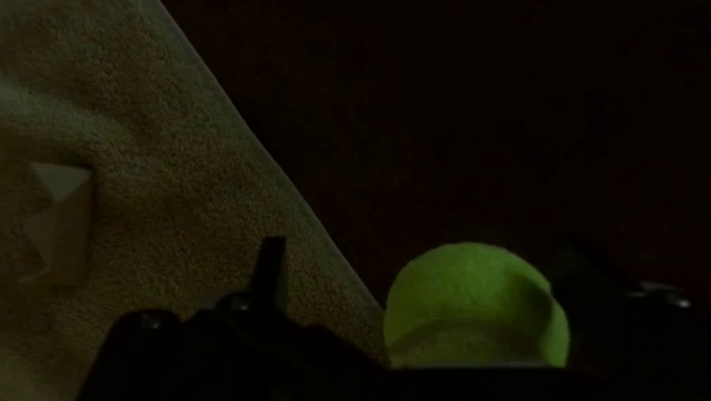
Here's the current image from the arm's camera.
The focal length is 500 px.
The distance from the camera to the yellow-green felt tennis ball at pixel (x=469, y=299) is 15.6 cm.
The range from the camera to the point at (x=456, y=23) is 19.7 cm.
The estimated depth of the tan terry-cloth towel at pixel (x=163, y=143) from the camera is 22.4 cm.
